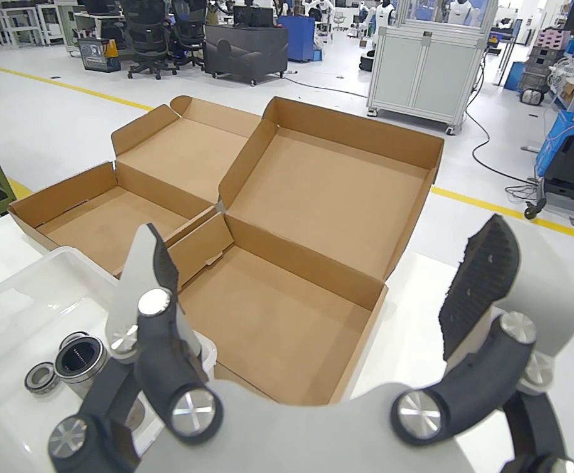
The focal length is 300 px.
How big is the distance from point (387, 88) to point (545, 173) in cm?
157.3

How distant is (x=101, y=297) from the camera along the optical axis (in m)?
0.485

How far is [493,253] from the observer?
0.084 meters

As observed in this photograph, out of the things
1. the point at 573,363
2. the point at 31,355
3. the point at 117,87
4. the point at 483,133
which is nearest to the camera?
the point at 31,355

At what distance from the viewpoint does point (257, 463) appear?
5.7cm

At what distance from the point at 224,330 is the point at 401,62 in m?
2.848

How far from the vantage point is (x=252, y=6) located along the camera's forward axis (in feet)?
9.538

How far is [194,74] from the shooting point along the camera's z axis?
3.723m

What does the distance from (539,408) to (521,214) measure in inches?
82.64

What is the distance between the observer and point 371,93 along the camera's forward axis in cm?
273.4

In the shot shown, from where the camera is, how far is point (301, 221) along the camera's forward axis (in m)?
0.503

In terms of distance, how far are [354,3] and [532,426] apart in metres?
6.949

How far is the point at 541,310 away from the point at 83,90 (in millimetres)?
3970

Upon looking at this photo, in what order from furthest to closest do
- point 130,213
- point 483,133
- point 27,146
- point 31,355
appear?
1. point 483,133
2. point 27,146
3. point 130,213
4. point 31,355

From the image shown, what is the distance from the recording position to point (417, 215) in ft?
1.355

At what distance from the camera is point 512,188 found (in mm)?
1893

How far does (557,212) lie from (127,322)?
2363 millimetres

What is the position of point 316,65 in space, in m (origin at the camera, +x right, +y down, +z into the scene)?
(0.408, -2.650, 4.367)

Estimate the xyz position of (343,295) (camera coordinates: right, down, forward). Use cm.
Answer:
(8.8, 9.5, 49.4)

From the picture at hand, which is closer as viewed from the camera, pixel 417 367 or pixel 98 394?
pixel 98 394

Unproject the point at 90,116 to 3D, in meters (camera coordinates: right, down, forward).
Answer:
(-1.648, -1.004, 2.538)

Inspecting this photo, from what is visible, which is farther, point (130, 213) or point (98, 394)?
point (130, 213)

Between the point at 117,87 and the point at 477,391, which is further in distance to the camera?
the point at 117,87
